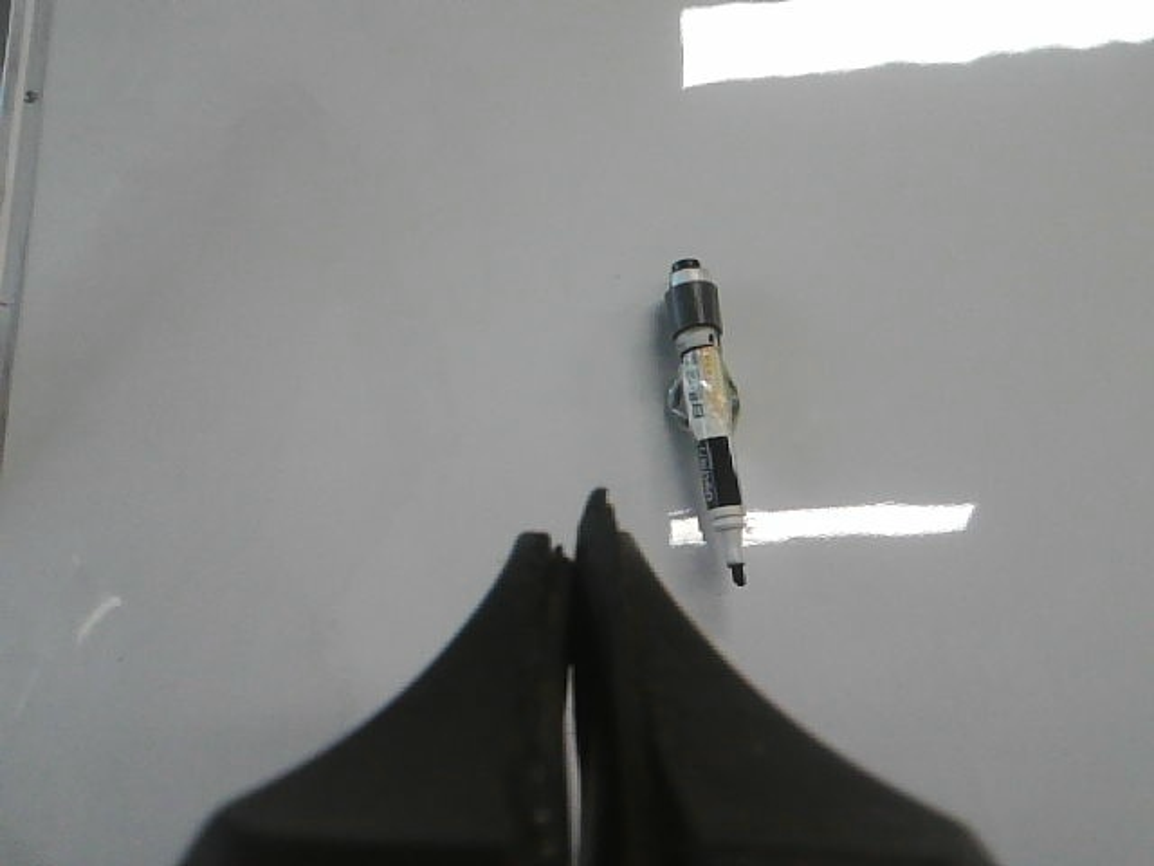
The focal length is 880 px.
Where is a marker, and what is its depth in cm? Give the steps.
Location: (704, 392)
Edges: (696, 260), (709, 521)
Apparent size = √((709 - 696)² + (521 - 260)²) = 261 px
Real size ≈ 11.0 cm
Distance from the camera = focal length · real size / apparent size = 880 · 11.0 / 261 = 37.1 cm
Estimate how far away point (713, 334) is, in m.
0.368
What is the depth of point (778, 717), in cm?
7.6
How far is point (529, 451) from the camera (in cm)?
38.3
